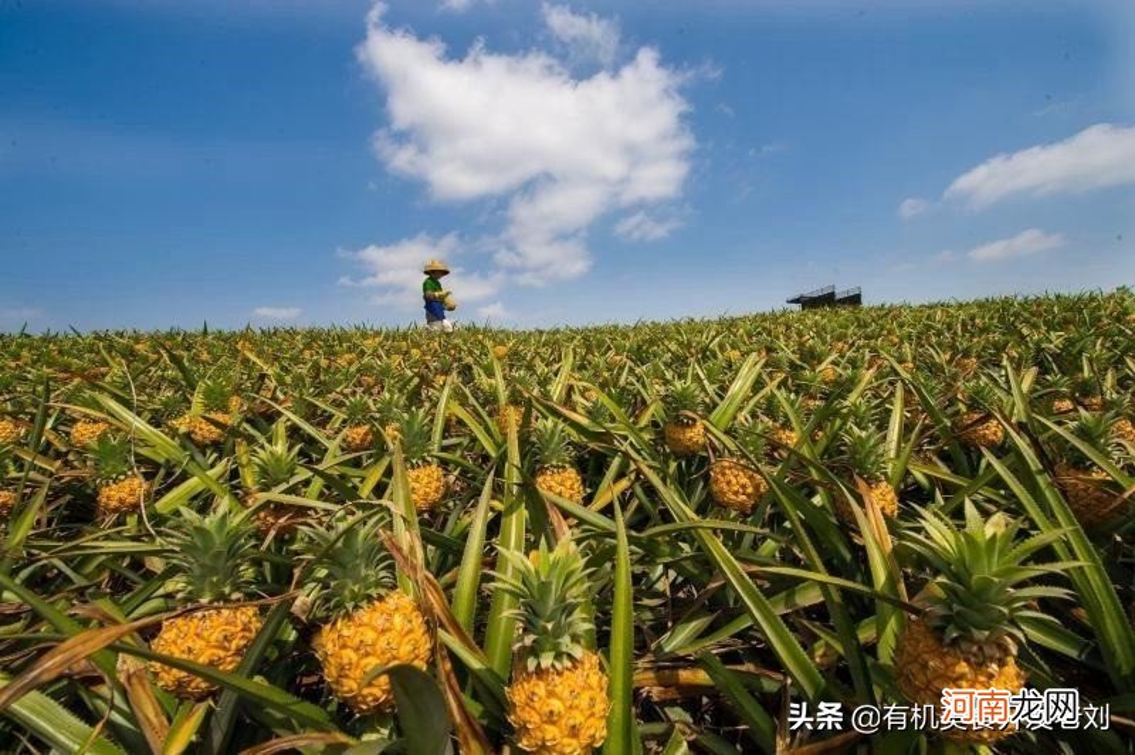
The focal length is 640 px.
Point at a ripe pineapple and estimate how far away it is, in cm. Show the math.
Pixel: (968, 612)
Edge pixels: (945, 734), (993, 515)
Size in pixels = sqrt((993 - 945)^2 + (734 - 515)^2) = 224 px
Real size: about 25.2 cm
Depth = focal length * real size / size in pixels = 640 * 25.2 / 224 = 72.0 cm
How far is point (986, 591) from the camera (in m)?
0.71
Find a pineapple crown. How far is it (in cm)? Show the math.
Pixel: (982, 576)
Edge pixels: (924, 511), (1023, 640)
Size in pixels = sqrt((1023 - 924)^2 + (640 - 511)^2) = 163 px
Real size: about 18.4 cm
Depth = focal length * real size / size in pixels = 640 * 18.4 / 163 = 72.2 cm
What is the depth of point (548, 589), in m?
0.72
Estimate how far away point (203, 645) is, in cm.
78.9
